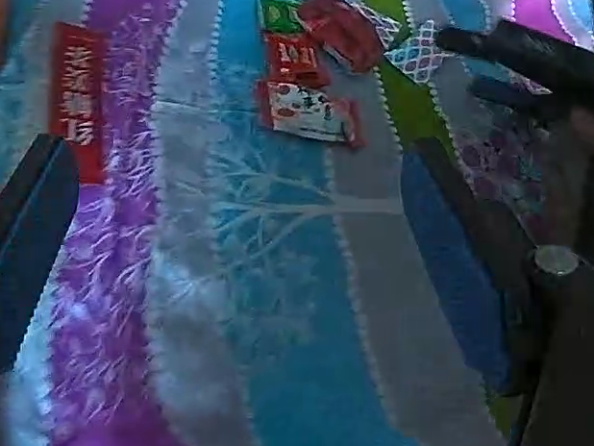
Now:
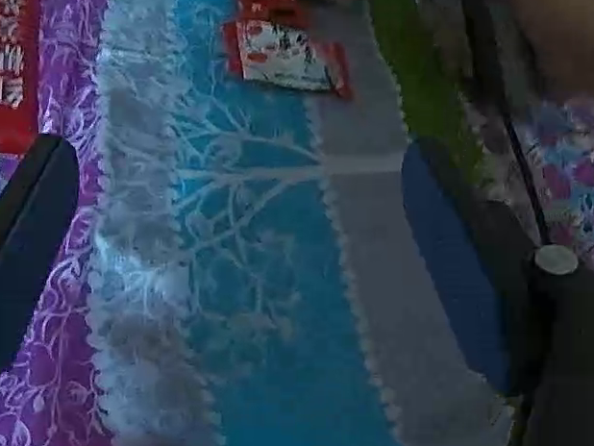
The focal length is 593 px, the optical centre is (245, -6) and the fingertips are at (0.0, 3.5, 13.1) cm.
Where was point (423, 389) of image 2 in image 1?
[418, 384]
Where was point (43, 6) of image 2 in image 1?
[106, 61]
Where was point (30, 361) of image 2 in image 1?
[101, 345]
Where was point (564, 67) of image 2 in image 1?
[554, 129]
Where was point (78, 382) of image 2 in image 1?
[137, 363]
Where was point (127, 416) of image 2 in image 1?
[174, 392]
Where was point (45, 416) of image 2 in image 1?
[114, 387]
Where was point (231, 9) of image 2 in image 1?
[263, 70]
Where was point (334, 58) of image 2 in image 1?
[349, 115]
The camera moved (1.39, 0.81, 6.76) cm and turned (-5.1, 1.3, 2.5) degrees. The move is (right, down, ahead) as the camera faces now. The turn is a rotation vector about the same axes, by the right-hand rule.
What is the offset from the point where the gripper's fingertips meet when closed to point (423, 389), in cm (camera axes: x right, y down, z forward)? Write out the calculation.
Same point in image 1: (418, 384)
Lens distortion: too large to triangulate
Depth by eye ≈ 20.9 cm
Right of the camera ≈ 7.8 cm
Down from the camera ≈ 17.3 cm
Offset = (right, down, depth) − fingertips = (7.8, 17.3, 20.9) − (0.0, 3.5, 13.1) = (7.8, 13.8, 7.8) cm
Between the fingers? no
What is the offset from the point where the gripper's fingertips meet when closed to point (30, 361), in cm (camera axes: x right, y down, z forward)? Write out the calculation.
Same point in image 1: (101, 345)
Lens distortion: too large to triangulate
Depth by eye ≈ 18.5 cm
Right of the camera ≈ -8.3 cm
Down from the camera ≈ 14.1 cm
Offset = (right, down, depth) − fingertips = (-8.3, 14.1, 18.5) − (0.0, 3.5, 13.1) = (-8.3, 10.6, 5.4) cm
Between the fingers? no
